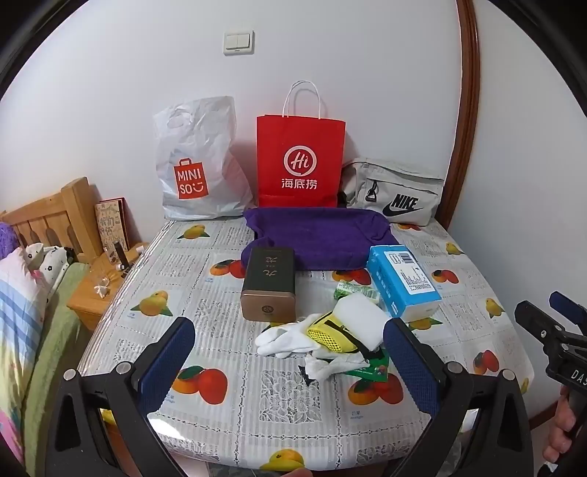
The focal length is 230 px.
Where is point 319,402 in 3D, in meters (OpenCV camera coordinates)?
(0.039, 0.193, 0.246)

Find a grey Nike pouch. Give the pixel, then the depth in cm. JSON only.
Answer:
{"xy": [394, 191], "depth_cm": 58.5}

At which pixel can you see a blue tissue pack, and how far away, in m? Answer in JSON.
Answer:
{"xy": [402, 281], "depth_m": 0.354}

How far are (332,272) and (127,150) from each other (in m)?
0.791

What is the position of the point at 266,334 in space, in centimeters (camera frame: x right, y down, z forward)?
(-3.3, 11.1, 29.9)

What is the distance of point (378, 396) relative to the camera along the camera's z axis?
249 mm

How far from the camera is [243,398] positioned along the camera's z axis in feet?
0.804

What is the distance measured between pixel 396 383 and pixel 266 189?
551mm

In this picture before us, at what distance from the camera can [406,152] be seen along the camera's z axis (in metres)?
0.650

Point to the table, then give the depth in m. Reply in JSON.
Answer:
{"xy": [228, 411], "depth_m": 0.228}

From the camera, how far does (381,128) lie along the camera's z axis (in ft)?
1.983

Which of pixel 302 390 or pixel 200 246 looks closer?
pixel 302 390

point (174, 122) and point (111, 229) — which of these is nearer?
point (174, 122)

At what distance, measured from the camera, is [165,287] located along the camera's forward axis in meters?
0.388

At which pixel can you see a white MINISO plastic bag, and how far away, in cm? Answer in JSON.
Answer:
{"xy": [198, 161], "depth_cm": 46.3}

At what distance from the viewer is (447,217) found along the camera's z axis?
2.455 ft

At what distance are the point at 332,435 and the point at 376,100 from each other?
2.677ft

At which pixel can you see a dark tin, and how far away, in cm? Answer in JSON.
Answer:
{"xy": [270, 283], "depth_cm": 33.4}

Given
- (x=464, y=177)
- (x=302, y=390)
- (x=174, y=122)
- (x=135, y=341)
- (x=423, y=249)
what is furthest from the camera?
(x=464, y=177)

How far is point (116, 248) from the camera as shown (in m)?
0.615

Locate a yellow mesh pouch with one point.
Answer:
(330, 332)

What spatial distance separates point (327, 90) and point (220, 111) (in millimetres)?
338

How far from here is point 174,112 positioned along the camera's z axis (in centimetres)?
39.5
